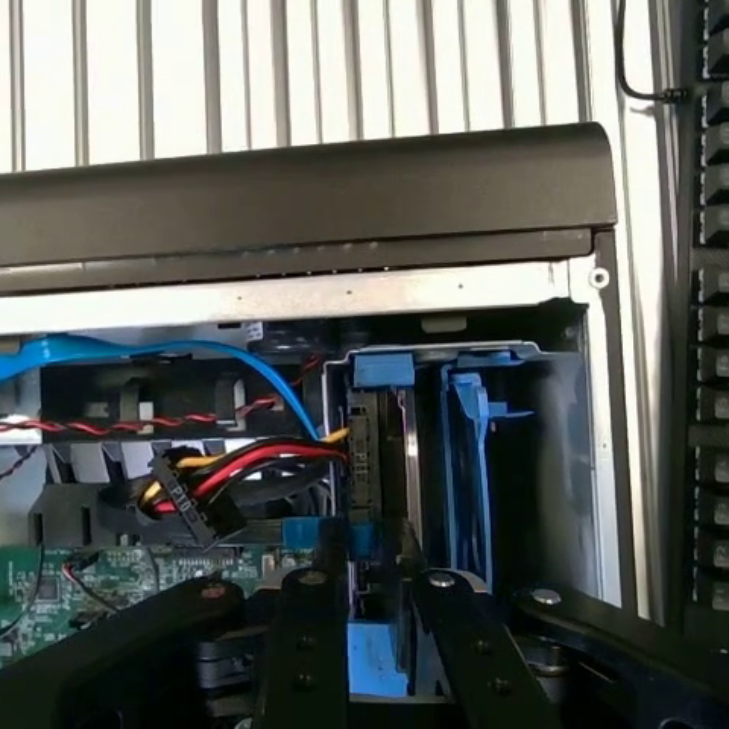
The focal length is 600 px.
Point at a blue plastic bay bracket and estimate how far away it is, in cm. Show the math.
Position in the image: (389, 368)
Endpoints: (354, 370), (413, 370)
Span in the image = 413 - 354 = 59 px
True span ~ 1.6 cm
Distance from the camera = focal length * true span / span in the image = 600 * 1.6 / 59 = 16.3 cm
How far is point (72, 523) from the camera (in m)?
0.24
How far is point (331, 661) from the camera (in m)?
0.08
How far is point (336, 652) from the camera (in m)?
0.08
